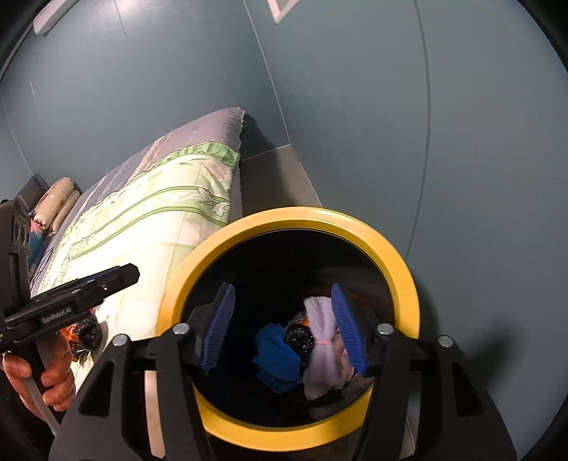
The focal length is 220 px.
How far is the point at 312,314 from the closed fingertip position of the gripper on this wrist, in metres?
0.237

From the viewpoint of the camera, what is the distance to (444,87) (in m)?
0.116

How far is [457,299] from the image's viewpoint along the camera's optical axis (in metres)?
0.185

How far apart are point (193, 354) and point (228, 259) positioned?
22.6cm

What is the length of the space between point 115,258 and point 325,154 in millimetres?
665

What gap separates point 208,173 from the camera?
0.556 metres

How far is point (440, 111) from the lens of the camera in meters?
0.137

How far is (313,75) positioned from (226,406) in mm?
662

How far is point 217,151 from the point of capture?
74.1 cm

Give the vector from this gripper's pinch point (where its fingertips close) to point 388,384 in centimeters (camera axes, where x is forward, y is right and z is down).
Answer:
(-7.9, 3.2, 1.2)

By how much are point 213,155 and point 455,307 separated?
0.739 m

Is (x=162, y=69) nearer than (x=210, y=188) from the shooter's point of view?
No

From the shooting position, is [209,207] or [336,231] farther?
[209,207]

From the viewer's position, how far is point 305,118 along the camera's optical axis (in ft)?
2.519

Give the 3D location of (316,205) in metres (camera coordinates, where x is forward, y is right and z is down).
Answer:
(1.102, 0.166, -0.130)

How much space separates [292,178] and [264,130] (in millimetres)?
540

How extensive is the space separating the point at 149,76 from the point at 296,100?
3.938 ft

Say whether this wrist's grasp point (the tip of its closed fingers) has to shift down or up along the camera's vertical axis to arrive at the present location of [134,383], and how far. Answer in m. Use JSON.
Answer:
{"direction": "down", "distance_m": 0.022}

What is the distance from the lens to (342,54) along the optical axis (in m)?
0.261

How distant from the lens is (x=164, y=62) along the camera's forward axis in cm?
101.1

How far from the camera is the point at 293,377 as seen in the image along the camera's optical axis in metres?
0.294

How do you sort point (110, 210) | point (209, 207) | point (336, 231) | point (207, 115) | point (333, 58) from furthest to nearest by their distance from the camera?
point (207, 115), point (110, 210), point (209, 207), point (333, 58), point (336, 231)

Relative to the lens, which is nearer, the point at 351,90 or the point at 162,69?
the point at 351,90

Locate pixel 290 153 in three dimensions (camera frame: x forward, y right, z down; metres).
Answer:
(1.570, 0.047, -0.583)

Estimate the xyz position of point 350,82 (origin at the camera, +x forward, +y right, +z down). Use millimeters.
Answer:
(288, 111, -245)

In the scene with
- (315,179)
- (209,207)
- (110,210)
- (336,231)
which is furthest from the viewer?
(315,179)

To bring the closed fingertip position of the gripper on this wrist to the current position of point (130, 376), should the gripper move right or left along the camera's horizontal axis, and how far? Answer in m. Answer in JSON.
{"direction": "left", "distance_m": 0.058}
